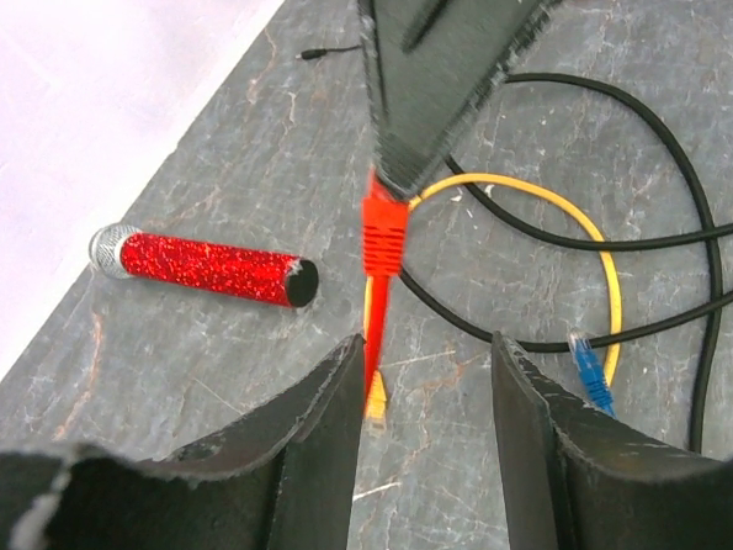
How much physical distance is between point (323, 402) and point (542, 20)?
9.9 cm

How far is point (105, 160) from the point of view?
1.849 ft

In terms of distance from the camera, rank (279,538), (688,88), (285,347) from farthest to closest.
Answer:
1. (285,347)
2. (688,88)
3. (279,538)

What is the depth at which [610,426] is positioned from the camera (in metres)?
0.081

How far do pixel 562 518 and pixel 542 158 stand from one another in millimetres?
344

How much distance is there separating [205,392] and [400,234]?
332 millimetres

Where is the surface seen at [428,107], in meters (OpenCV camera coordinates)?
(0.016, -0.042, 0.136)

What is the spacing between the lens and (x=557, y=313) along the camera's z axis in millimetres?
322

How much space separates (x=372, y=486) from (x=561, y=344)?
0.489 ft

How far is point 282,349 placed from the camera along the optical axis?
1.363 ft

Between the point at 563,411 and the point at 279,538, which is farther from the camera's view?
the point at 563,411

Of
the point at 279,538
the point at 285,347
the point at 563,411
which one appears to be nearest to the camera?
the point at 279,538

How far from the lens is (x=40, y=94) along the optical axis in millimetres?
507

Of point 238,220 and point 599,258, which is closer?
point 599,258

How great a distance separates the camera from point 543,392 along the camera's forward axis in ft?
0.321

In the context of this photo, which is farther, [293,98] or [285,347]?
[293,98]

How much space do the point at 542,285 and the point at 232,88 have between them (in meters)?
0.405

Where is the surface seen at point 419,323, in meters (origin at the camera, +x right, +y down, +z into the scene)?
(0.037, 0.034, 0.367)

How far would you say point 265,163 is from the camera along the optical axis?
1.669 ft

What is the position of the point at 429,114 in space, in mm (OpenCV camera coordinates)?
(16, -41, 136)

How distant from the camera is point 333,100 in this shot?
1.640 feet

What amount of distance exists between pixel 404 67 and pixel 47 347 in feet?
1.763

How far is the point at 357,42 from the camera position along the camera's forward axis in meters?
0.515
